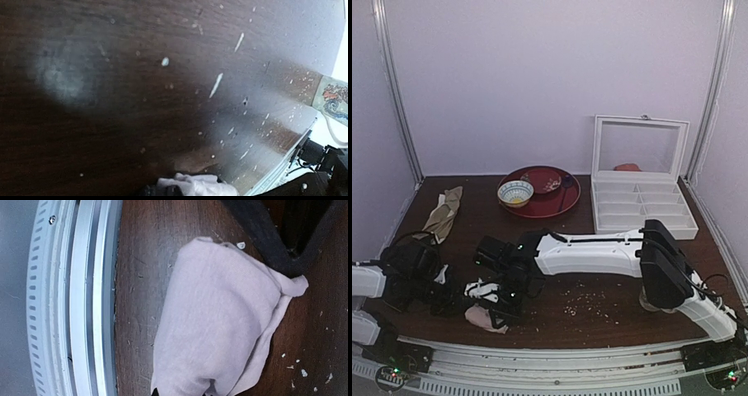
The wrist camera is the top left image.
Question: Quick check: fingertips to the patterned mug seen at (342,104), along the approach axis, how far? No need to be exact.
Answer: Something like 23 cm.

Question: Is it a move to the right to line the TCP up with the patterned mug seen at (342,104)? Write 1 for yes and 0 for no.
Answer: 1

